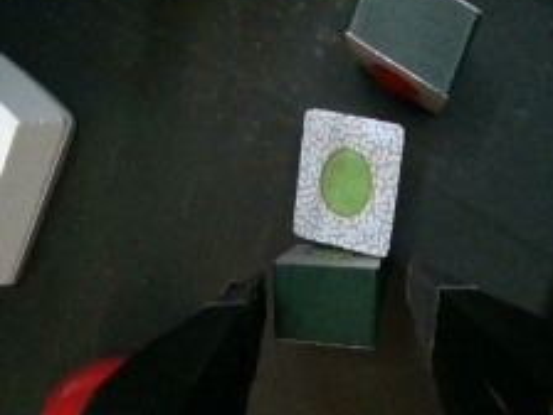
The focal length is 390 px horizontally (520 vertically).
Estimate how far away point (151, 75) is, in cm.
17.7
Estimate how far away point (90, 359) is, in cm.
19.7
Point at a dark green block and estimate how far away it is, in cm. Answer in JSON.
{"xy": [324, 295], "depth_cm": 12.9}
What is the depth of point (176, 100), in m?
0.175
